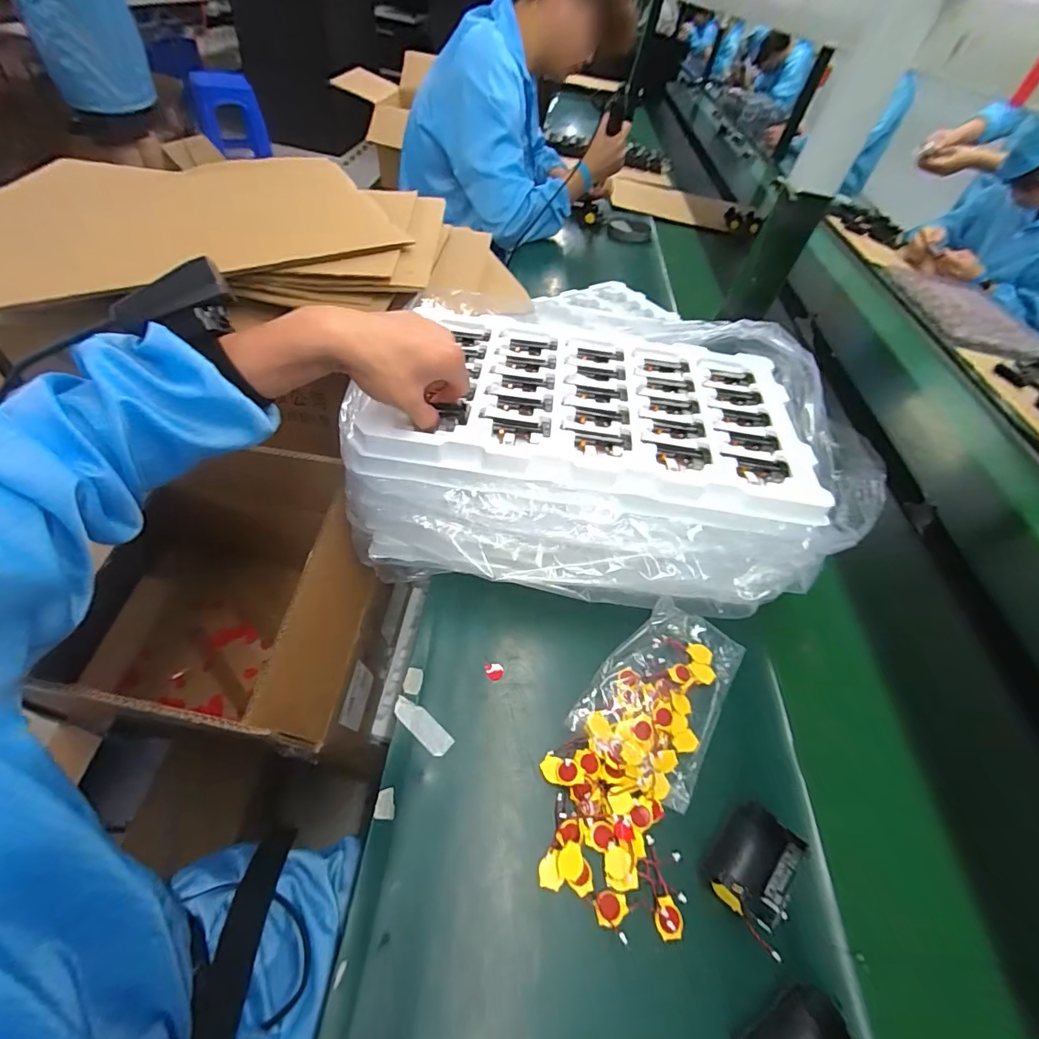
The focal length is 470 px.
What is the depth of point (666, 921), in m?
0.337
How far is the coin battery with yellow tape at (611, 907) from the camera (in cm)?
34.4
